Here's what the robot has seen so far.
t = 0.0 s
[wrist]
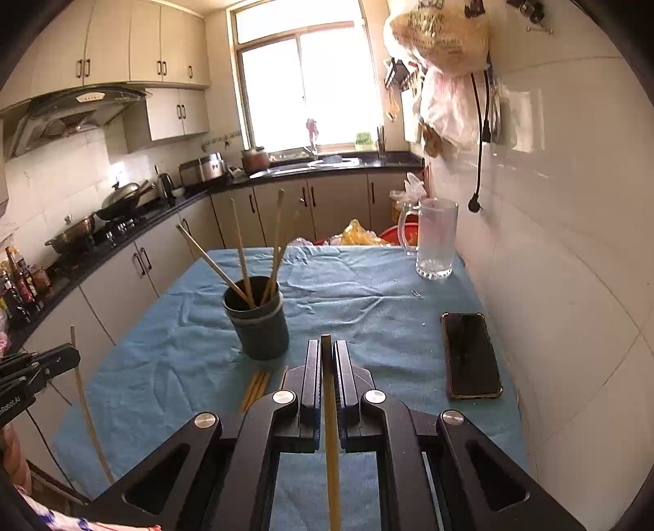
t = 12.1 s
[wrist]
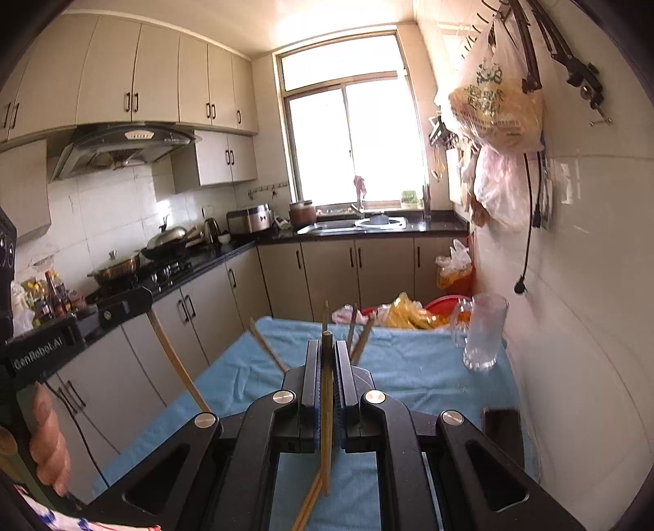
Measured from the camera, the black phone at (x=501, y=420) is 302 mm away.
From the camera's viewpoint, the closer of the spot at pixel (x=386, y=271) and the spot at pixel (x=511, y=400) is the spot at pixel (x=511, y=400).
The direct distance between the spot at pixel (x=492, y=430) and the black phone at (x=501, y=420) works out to 27 mm.
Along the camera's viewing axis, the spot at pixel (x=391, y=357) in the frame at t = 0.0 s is 335 mm out.
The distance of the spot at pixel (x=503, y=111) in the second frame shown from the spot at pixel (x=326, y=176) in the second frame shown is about 1885 mm.
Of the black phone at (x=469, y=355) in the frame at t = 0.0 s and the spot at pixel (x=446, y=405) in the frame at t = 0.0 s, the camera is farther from the black phone at (x=469, y=355) in the frame at t = 0.0 s.
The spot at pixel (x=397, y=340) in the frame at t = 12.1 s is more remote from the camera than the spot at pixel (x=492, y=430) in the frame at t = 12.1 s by 304 mm.
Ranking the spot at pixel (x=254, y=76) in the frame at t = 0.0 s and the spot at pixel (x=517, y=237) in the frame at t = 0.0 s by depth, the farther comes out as the spot at pixel (x=254, y=76) in the frame at t = 0.0 s.
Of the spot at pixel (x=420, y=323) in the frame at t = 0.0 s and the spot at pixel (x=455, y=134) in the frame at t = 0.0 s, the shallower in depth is the spot at pixel (x=420, y=323) in the frame at t = 0.0 s.
